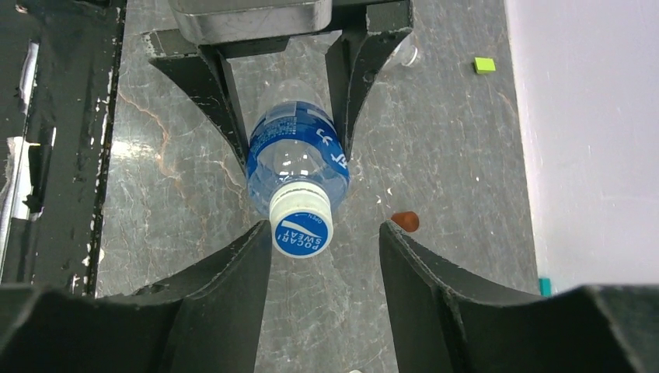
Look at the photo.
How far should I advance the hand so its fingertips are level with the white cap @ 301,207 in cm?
0.7 centimeters.
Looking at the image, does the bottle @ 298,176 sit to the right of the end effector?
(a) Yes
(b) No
b
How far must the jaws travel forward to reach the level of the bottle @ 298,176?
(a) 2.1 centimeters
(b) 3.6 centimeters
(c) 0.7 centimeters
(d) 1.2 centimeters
b
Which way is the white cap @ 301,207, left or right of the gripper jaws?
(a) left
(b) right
a
